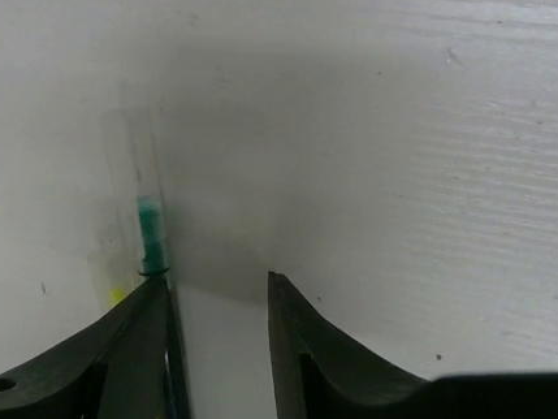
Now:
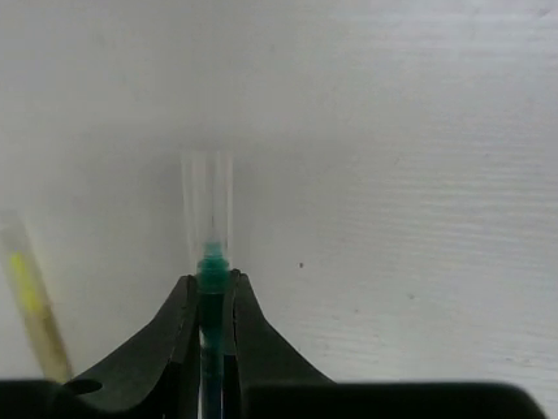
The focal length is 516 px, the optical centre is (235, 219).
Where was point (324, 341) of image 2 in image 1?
out of view
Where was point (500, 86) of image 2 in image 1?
out of view
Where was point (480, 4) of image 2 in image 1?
out of view
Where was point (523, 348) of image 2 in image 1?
out of view
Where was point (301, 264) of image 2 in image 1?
[446, 350]
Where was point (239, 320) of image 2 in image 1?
on the gripper
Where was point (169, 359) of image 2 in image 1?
on the gripper
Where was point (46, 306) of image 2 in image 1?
hidden
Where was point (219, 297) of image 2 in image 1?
on the gripper
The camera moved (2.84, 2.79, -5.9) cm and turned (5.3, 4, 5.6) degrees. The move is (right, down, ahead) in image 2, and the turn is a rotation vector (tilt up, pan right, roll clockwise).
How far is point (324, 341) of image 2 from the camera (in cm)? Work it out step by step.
Same point in image 1: out of view, so can't triangulate
Depth ≈ 21.1 cm
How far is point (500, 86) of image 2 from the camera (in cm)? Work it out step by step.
Same point in image 1: out of view, so can't triangulate
Depth ≈ 17.8 cm
